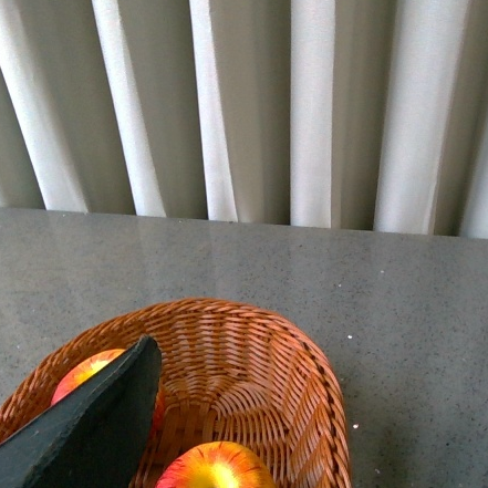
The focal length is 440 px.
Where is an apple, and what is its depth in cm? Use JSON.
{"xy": [218, 480], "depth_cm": 24.9}
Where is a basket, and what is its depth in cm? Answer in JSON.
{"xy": [247, 381], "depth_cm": 39.4}
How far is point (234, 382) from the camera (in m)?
0.394
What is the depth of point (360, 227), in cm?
70.5
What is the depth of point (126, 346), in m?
0.374
